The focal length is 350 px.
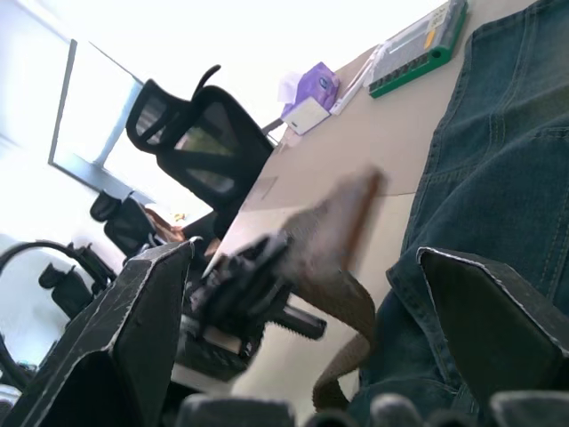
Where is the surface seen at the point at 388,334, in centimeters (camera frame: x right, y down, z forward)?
(7.9, 9.4, 26.8)

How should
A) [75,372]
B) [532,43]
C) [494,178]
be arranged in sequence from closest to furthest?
[75,372], [494,178], [532,43]

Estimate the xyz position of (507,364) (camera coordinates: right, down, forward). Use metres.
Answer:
(0.044, 0.030, 0.068)

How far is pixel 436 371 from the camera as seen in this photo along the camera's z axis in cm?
21.8

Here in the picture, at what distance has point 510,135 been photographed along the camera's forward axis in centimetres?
29.9

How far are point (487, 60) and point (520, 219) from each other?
0.793ft

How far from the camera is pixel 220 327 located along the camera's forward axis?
7.21 inches

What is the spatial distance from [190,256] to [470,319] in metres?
0.08

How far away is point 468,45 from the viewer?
0.43m

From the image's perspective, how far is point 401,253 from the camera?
332 millimetres

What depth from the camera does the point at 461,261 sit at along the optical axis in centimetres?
8.2

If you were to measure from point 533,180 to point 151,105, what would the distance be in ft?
3.34

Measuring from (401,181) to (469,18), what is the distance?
0.29 m

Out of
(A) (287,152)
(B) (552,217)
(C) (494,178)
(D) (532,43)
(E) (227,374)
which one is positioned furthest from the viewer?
(A) (287,152)

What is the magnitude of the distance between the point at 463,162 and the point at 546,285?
0.496 feet

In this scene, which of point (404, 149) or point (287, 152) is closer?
point (404, 149)

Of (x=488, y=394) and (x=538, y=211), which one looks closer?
(x=488, y=394)

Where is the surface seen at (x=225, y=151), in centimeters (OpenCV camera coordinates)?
(-19.4, -19.4, 114.9)

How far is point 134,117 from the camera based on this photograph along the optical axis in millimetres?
1071

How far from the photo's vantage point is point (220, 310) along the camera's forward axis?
185mm

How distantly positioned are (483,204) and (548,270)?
72mm

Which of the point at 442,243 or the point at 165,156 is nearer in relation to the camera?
the point at 442,243

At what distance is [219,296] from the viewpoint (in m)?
0.19
